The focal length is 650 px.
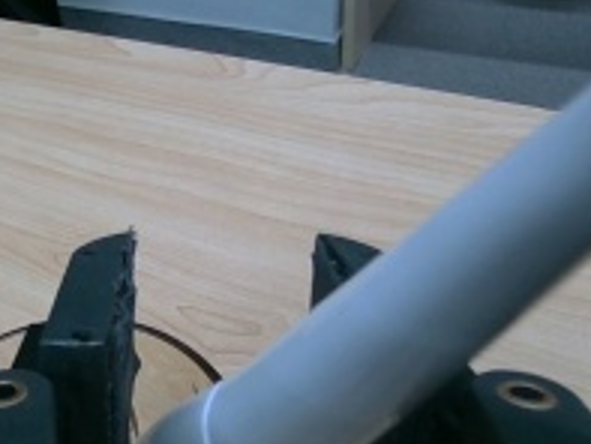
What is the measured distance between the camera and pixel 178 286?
277 mm

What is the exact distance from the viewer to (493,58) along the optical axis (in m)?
1.526

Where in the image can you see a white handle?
(493,247)

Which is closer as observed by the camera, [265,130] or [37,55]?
[265,130]

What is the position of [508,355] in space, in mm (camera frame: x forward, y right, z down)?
(254, 75, 49)

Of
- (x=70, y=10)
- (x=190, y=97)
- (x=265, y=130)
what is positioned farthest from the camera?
(x=70, y=10)

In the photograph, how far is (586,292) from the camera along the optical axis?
0.277 meters

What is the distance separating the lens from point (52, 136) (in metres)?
0.359

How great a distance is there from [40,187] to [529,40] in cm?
144.9

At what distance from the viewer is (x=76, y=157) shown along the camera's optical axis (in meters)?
0.344

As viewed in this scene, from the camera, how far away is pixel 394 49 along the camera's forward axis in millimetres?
1574

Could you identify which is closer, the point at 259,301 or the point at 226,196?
the point at 259,301

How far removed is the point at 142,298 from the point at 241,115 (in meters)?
0.138

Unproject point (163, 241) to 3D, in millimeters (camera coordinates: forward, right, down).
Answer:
(297, -61, 9)

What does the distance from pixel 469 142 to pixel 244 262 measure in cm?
13.5

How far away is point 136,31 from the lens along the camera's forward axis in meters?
1.596

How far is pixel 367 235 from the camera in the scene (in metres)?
0.300

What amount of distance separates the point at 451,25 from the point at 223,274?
58.39 inches
